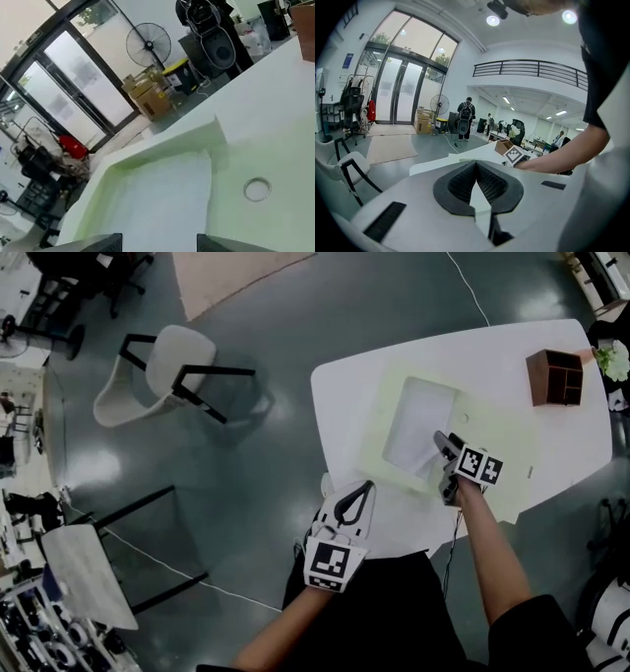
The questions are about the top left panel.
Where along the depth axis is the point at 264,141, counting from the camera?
17.0 cm
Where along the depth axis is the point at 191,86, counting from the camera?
254.8 cm
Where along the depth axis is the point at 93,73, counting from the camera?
294.3 cm
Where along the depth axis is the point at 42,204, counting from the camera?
256.4 cm
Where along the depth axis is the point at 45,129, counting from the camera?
262.8 cm
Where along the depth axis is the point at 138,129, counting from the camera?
277.5 cm
